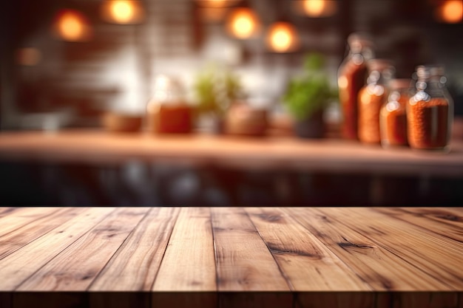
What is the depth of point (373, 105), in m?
1.764
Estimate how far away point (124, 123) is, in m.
2.408
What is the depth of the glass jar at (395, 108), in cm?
164.4
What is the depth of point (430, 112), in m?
1.521
